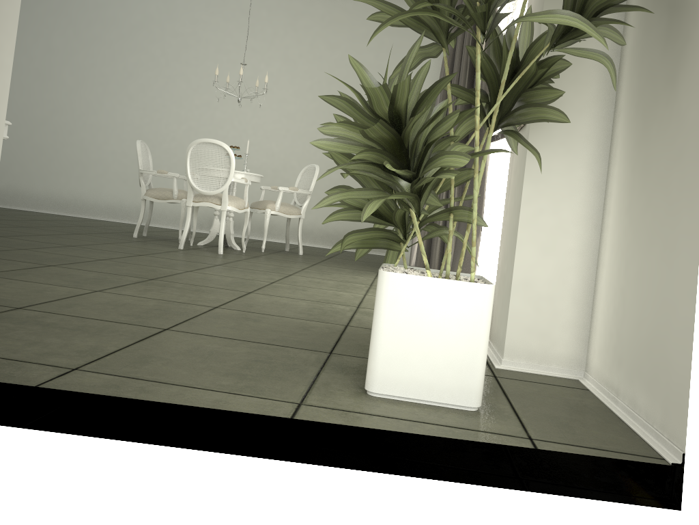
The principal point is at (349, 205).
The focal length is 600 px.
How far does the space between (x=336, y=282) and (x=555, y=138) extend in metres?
2.49

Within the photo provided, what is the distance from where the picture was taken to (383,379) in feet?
5.54

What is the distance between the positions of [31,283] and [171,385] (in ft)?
5.46

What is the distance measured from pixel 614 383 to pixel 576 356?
1.03ft

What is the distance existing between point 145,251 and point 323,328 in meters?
2.97

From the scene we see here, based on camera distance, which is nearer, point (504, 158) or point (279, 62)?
point (504, 158)

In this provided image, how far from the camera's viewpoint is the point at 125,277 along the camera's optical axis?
344cm

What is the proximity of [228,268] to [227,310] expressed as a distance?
5.80ft

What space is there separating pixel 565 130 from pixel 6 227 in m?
5.45

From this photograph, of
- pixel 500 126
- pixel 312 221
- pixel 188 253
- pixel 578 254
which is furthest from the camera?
pixel 312 221

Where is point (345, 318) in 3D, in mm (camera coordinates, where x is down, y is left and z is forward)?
(550, 22, 2926)

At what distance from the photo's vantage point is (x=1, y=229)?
553cm

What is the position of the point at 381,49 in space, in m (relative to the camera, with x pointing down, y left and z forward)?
(-2.27, -0.46, 8.80)

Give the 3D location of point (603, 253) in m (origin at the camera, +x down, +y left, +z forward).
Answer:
(0.17, -0.92, 2.19)

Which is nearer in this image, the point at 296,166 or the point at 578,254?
the point at 578,254

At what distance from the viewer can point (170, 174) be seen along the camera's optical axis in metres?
6.41

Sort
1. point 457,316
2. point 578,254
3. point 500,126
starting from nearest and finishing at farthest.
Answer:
point 457,316 → point 500,126 → point 578,254

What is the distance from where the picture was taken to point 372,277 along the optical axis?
5.21 metres

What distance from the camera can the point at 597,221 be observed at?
2254 mm

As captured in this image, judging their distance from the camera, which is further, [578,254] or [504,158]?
[504,158]

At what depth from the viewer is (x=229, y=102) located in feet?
29.5

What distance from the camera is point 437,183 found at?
75.1 inches

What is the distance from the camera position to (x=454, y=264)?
2.66 meters
